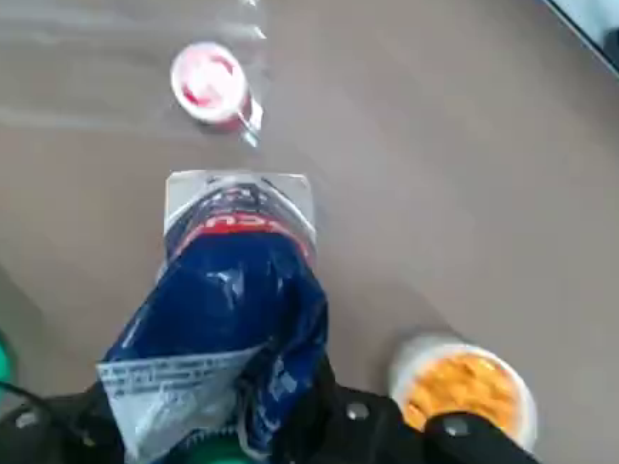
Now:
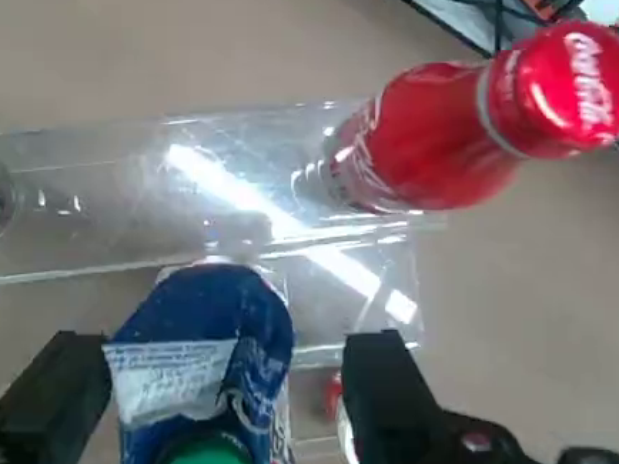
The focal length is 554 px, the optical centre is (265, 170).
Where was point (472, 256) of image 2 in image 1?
[353, 26]
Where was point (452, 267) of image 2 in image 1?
[334, 31]
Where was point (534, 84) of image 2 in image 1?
out of view
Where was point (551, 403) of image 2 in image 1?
[391, 161]
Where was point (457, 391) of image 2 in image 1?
[313, 132]
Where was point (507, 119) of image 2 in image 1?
out of view
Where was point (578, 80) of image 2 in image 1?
out of view
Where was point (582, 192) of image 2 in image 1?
out of view
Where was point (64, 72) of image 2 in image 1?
out of view
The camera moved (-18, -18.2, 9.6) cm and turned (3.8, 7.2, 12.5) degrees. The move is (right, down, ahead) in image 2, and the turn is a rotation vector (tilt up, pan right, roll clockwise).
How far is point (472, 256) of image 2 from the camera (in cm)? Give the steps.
Same point in image 1: (353, 26)
Lens distortion: small
Without the rotation = (353, 26) rotated by (-3.8, -7.2, -12.5) degrees = (254, 58)
Parallax in x = 254 - 472 = -218 px
Pixels from centre = 254 - 265 = -11 px
Depth = (focal length · move right - pixels from centre · move ahead) / parallax = (554 · (-18) - (-11) · 9.6) / (-218) = (-9972 - (-105.6)) / (-218) = -9866.4 / (-218) = 45.3 cm
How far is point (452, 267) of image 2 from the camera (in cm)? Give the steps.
Same point in image 1: (334, 31)
Lens distortion: small
Without the rotation = (334, 31) rotated by (-3.8, -7.2, -12.5) degrees = (237, 66)
Parallax in x = 237 - 452 = -215 px
Pixels from centre = 237 - 265 = -28 px
Depth = (focal length · move right - pixels from centre · move ahead) / parallax = (554 · (-18) - (-28) · 9.6) / (-215) = (-9972 - (-268.8)) / (-215) = -9703.2 / (-215) = 45.1 cm
